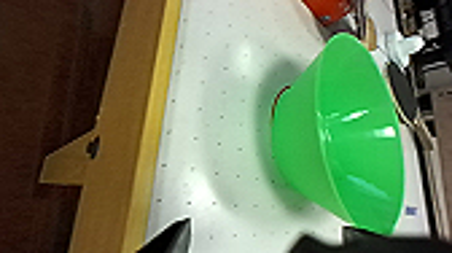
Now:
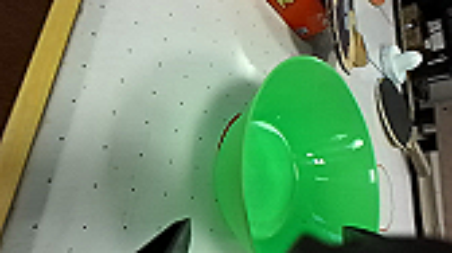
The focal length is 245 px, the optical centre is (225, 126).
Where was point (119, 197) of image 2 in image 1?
[211, 149]
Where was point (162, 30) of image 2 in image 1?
[227, 18]
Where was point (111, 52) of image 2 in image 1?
[196, 35]
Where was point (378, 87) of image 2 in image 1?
[385, 70]
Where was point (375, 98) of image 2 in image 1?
[383, 80]
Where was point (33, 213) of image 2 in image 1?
[162, 155]
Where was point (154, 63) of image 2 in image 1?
[224, 44]
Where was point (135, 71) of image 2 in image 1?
[212, 50]
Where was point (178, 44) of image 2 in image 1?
[238, 29]
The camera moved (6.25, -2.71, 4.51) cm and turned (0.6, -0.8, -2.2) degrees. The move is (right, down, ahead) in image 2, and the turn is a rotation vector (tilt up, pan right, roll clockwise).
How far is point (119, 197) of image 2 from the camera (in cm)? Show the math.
Same point in image 1: (211, 149)
Lens distortion: small
Without the rotation = (211, 149) rotated by (-0.6, 0.8, 2.2) degrees = (213, 151)
Shift in x = 213 - 119 = 94 px
Pixels from centre = 213 - 225 = -12 px
Depth = (focal length × move right - pixels from centre × move ahead) / shift = (245 × 6.25 - (-12) × 4.51) / 94 = (1531.25 - (-54.12)) / 94 = 1585.37 / 94 = 16.9 cm
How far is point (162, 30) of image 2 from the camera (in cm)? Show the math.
Same point in image 1: (227, 18)
Lens distortion: small
Without the rotation = (227, 18) rotated by (-0.6, 0.8, 2.2) degrees = (234, 21)
Shift in x = 234 - 162 = 72 px
Pixels from centre = 234 - 225 = 9 px
Depth = (focal length × move right - pixels from centre × move ahead) / shift = (245 × 6.25 - 9 × 4.51) / 72 = (1531.25 - 40.59) / 72 = 1490.66 / 72 = 20.7 cm
